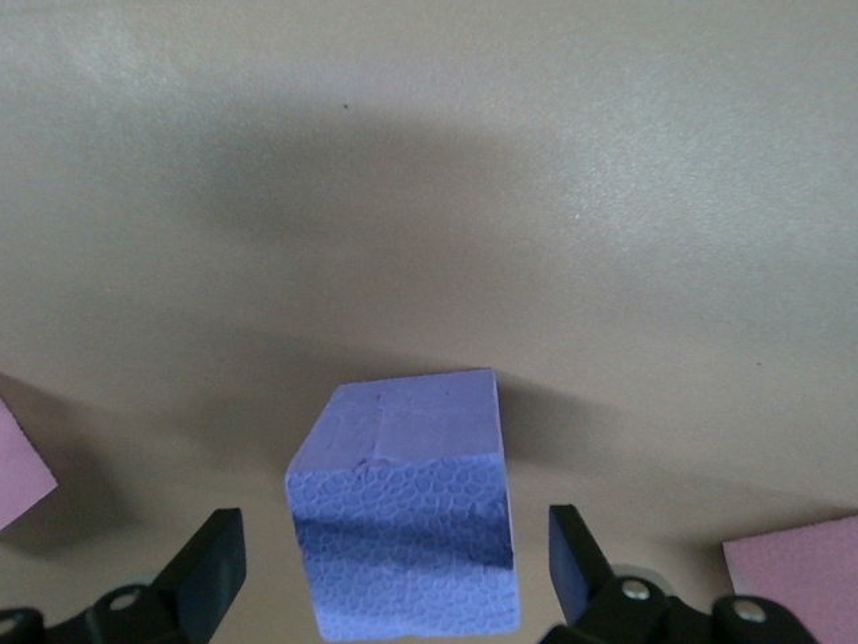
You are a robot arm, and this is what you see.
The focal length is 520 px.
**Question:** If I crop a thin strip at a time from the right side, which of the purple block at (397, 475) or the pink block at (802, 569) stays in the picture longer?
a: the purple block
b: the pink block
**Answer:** a

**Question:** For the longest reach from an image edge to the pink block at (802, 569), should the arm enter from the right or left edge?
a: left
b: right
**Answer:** a

